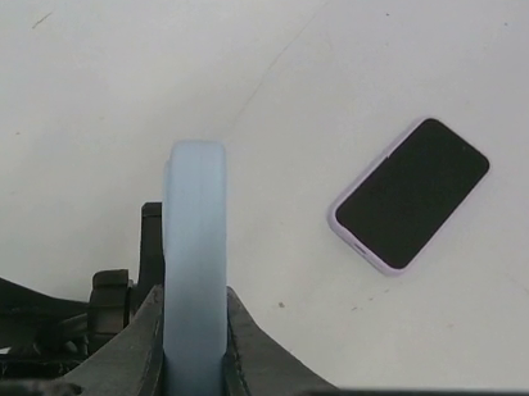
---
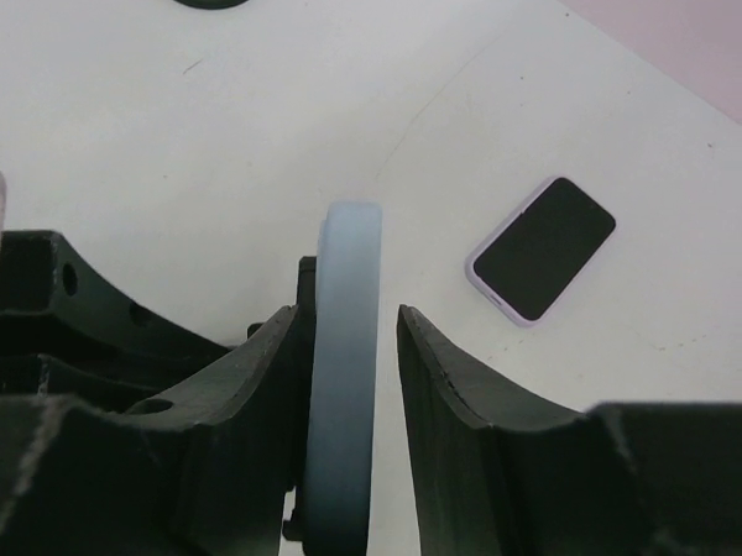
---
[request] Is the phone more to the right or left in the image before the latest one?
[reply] right
